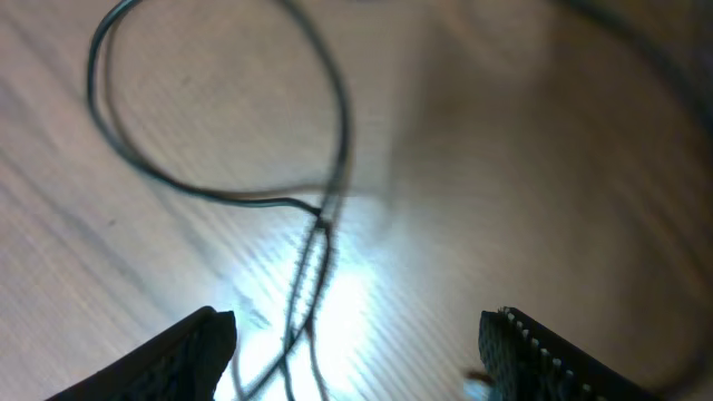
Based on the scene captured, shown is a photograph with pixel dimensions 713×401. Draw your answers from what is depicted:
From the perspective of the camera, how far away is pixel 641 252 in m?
0.183

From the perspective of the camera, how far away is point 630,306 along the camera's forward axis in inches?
7.35

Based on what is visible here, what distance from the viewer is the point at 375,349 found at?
21.1 cm

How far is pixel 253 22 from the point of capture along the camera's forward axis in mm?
199

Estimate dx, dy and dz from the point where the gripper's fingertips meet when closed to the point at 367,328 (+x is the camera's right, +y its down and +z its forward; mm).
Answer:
(6, 40, 115)

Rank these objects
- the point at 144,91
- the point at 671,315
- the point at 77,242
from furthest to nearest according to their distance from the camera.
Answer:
1. the point at 77,242
2. the point at 144,91
3. the point at 671,315

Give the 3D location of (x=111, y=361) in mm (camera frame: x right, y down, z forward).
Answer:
(-167, 108, 242)

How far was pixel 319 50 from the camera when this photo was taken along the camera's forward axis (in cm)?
19.6

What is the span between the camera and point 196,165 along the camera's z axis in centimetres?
21.5

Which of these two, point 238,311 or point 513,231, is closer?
point 513,231

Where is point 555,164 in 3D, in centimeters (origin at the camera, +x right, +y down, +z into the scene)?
(10.0, -1.9, 18.4)

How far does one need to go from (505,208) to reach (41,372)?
0.328 m

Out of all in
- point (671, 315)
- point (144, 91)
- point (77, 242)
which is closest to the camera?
point (671, 315)

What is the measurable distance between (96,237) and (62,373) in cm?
10.5

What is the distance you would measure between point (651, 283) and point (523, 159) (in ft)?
0.300

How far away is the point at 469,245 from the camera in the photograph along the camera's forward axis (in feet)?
0.642

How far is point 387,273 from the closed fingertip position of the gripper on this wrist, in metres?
0.111

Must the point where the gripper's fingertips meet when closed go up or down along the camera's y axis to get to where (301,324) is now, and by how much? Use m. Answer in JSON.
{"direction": "down", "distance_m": 0.040}

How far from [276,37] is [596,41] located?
163 millimetres

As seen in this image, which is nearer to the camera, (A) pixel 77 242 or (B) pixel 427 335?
(B) pixel 427 335

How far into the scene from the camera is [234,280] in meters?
0.220

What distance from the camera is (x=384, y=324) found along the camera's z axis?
209mm

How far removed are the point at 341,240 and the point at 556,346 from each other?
14.4 cm

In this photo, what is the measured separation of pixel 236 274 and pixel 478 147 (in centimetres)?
15.8

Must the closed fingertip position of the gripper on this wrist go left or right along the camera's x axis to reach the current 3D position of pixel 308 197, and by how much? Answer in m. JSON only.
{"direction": "left", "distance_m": 0.028}

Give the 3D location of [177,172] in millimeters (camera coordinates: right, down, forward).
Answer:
(-109, -17, 217)
